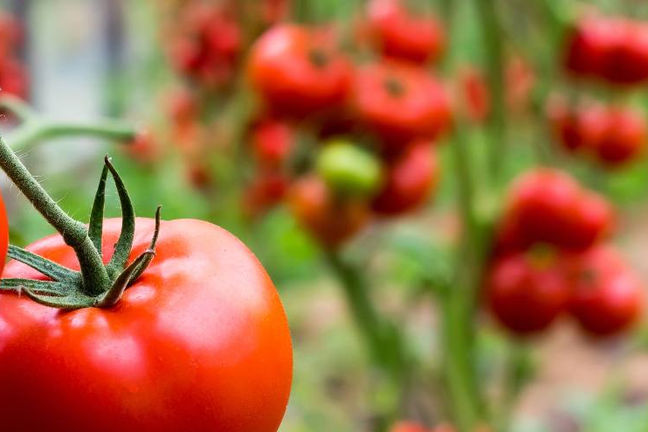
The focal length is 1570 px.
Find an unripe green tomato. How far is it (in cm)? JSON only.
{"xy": [349, 170], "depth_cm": 105.9}
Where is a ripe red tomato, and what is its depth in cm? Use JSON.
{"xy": [133, 381], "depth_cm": 40.3}
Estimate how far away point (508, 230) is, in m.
1.127
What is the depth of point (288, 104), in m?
1.089
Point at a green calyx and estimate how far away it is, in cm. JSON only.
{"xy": [78, 282], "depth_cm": 41.3}
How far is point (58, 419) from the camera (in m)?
0.398
